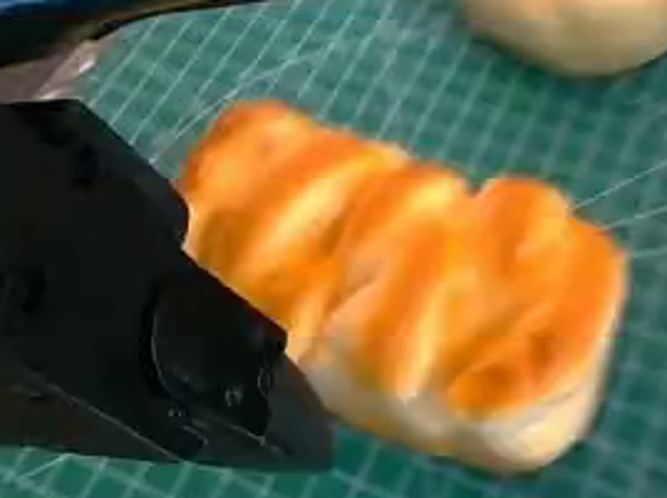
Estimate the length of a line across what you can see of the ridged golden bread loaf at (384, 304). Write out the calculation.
Actual span ≈ 5.7 cm
Edges: (348, 424), (428, 161)
Span in the image = sqrt((428 - 348)^2 + (424 - 161)^2) = 275 px
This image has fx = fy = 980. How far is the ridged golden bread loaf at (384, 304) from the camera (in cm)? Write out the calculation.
Distance = focal length * actual span / span in the image = 980 * 5.7 / 275 = 20.3 cm
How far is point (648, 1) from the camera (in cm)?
25.7
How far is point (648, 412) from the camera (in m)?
0.221
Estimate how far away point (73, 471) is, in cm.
22.2
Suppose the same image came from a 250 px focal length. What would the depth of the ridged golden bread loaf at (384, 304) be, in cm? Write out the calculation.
Distance = focal length * actual span / span in the image = 250 * 5.7 / 275 = 5.2 cm
